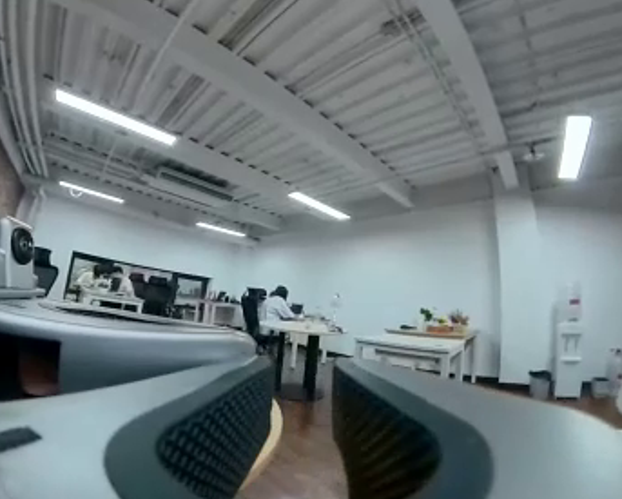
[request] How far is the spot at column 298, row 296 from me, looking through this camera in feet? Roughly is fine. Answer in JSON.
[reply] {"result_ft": 18}
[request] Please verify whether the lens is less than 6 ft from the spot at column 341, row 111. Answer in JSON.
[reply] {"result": false}
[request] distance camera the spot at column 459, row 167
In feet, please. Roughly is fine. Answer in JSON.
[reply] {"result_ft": 11}
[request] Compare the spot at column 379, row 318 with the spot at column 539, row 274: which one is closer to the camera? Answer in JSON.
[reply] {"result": "spot at column 539, row 274"}
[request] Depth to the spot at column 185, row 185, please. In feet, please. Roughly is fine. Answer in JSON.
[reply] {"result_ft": 13}
